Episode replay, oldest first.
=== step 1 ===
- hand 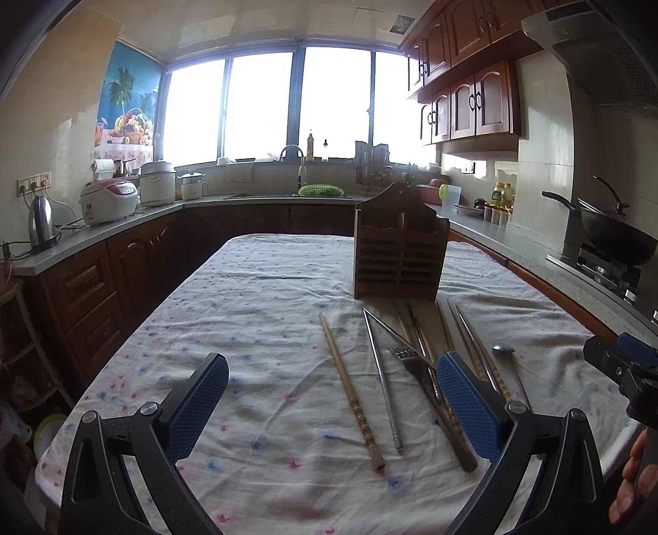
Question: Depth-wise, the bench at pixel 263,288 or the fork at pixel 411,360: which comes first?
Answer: fork

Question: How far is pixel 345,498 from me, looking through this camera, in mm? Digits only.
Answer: 129

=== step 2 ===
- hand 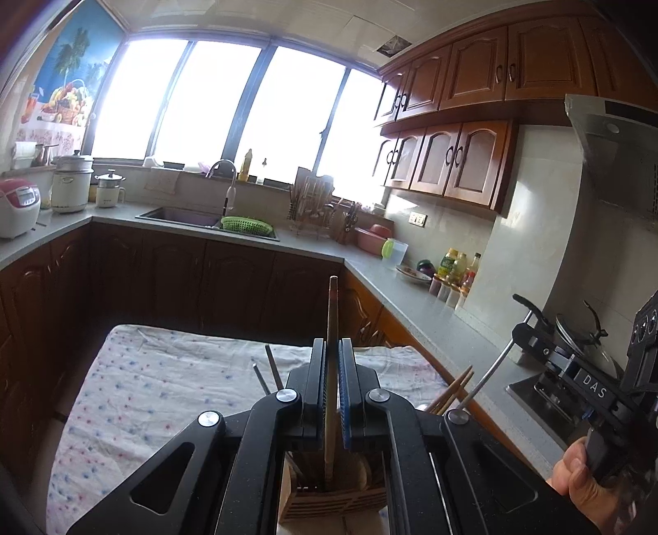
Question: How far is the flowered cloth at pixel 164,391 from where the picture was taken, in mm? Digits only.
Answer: 317

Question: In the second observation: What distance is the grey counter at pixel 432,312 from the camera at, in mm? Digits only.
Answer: 896

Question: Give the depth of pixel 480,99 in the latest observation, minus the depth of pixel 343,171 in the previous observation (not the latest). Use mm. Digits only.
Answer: -1068

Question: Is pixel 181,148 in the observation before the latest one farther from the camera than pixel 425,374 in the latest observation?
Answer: Yes.

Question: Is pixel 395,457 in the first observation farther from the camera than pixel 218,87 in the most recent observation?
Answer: No.

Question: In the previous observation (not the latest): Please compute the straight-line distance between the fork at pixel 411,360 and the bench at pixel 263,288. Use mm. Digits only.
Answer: 266

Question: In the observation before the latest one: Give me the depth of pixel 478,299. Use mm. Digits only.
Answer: 411

